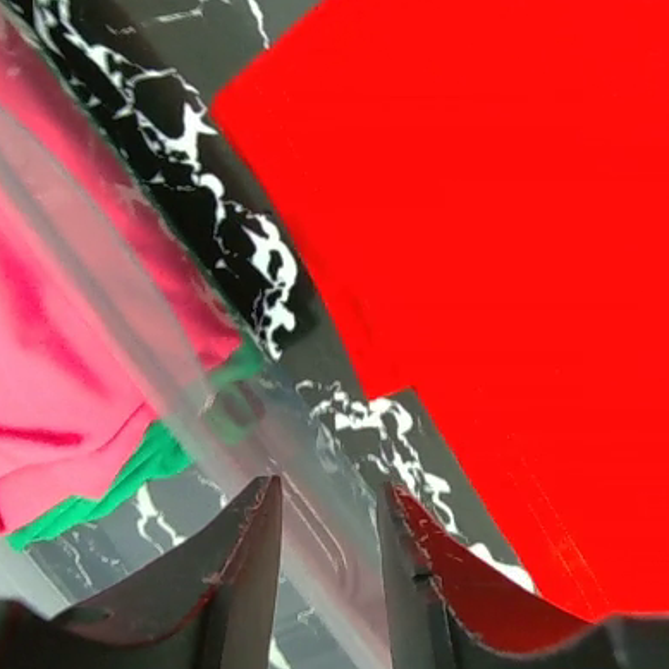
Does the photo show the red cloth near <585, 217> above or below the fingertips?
above

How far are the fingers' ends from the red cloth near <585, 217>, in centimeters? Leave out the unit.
12

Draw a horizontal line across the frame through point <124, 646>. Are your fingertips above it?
yes

